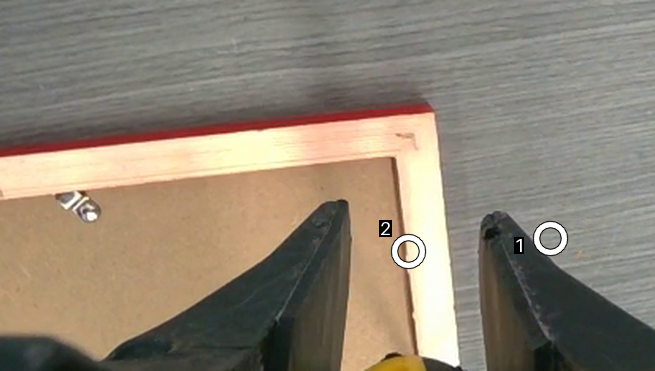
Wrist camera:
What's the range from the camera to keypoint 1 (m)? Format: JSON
{"estimate_m": 0.274}
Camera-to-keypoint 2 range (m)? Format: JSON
{"estimate_m": 0.261}
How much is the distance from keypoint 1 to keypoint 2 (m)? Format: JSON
{"estimate_m": 0.062}
